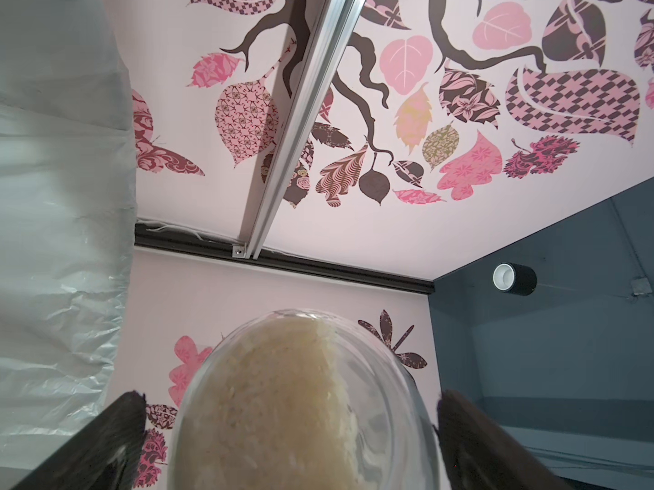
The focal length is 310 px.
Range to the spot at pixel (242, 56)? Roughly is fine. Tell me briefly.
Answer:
Approximately 34 cm.
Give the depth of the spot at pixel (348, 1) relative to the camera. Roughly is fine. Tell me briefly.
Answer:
Its depth is about 25 cm.
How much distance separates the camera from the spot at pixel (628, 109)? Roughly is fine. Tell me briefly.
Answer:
The depth is 41 cm.
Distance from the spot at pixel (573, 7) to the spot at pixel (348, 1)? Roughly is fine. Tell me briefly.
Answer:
Close to 21 cm.
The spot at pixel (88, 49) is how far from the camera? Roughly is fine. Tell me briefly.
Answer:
About 11 cm from the camera.
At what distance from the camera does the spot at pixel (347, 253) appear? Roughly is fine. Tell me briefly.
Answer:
77 cm from the camera.
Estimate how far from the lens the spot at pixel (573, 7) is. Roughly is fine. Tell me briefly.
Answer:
I'd say 30 cm.
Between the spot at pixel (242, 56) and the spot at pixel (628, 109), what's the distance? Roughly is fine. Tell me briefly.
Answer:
I get 46 cm.
